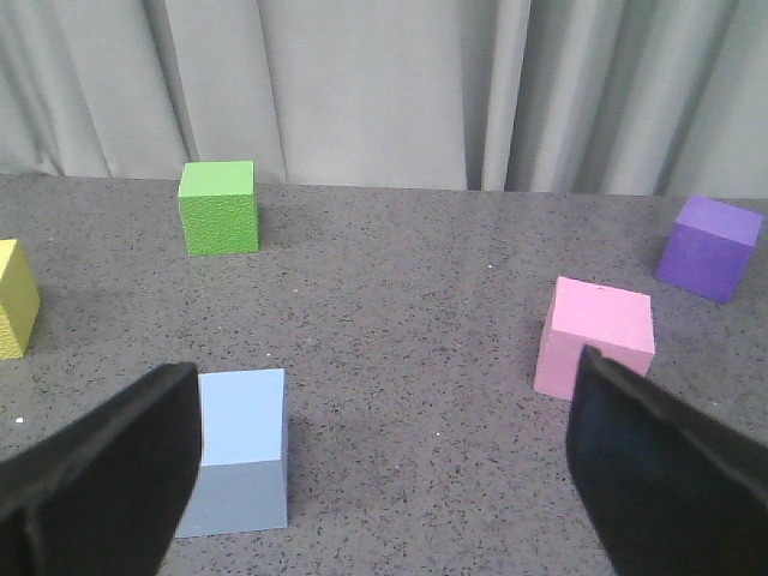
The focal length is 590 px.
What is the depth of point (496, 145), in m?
0.625
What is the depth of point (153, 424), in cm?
8.5
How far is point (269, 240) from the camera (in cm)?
54.7
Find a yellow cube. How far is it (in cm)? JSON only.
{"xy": [19, 299], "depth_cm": 42.1}
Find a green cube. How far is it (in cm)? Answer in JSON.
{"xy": [217, 191], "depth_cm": 49.5}
